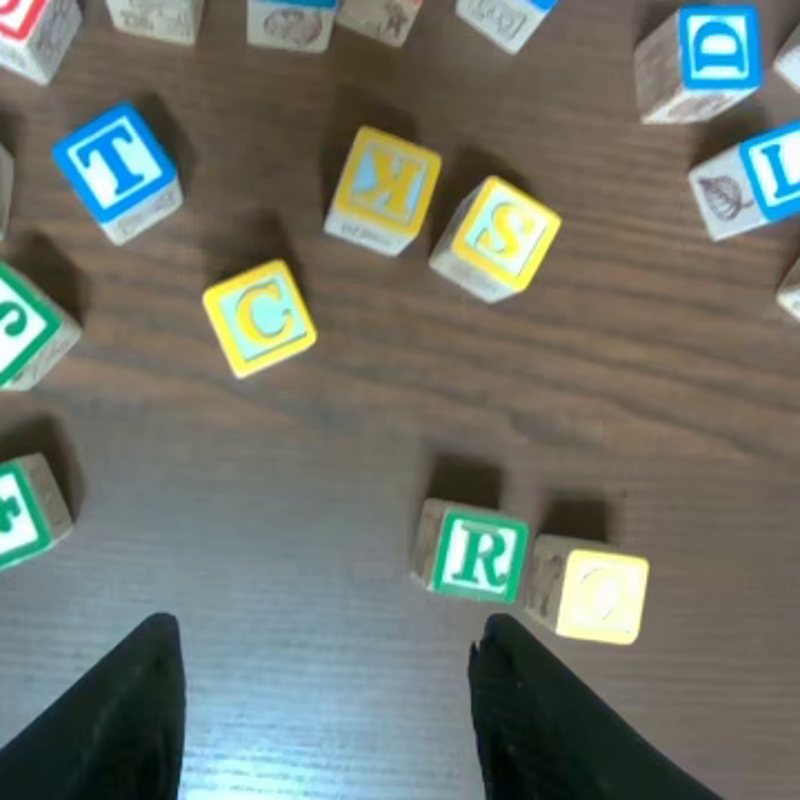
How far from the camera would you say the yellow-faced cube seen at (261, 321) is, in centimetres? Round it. 24 centimetres.
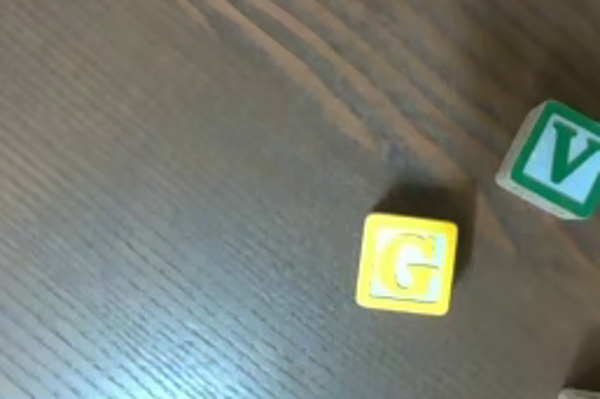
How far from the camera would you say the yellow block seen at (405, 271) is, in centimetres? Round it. 24 centimetres.
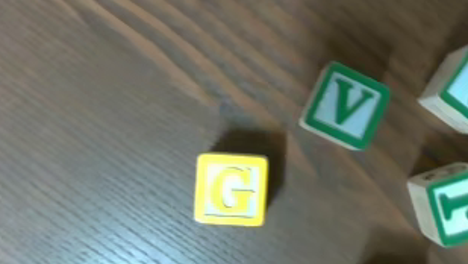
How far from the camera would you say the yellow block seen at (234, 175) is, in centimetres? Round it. 21 centimetres.
